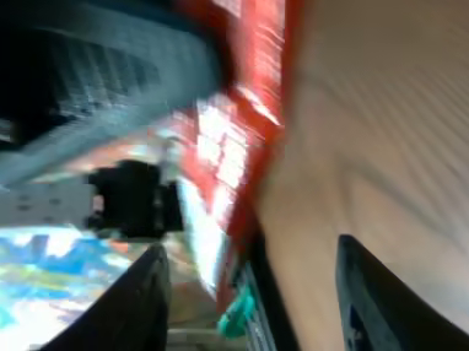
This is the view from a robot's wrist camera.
What's the camera's distance to the blurred red packet at 246,44? about 7.7 centimetres
In the wrist view, how should the gripper be shifted to sit in line with the blurred red packet at 246,44? 0.1 centimetres right, then 5.4 centimetres up
